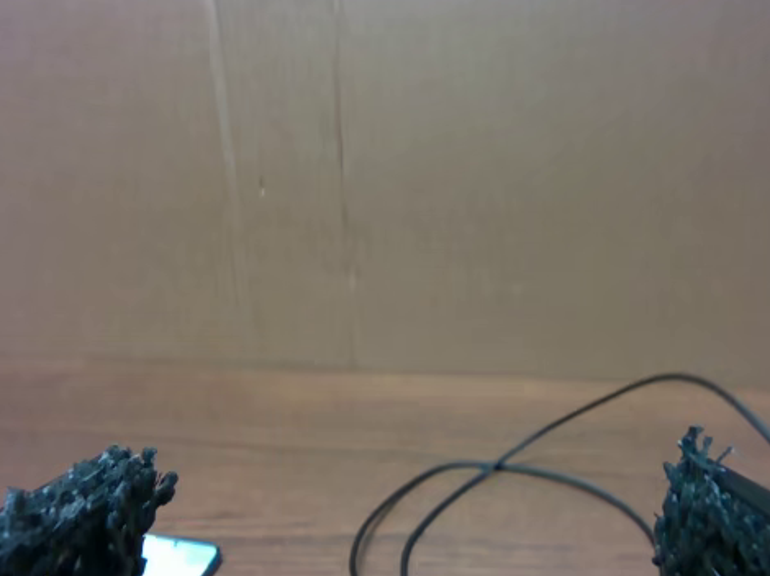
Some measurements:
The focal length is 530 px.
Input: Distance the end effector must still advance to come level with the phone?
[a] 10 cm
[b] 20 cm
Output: b
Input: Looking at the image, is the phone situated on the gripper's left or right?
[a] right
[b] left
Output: b
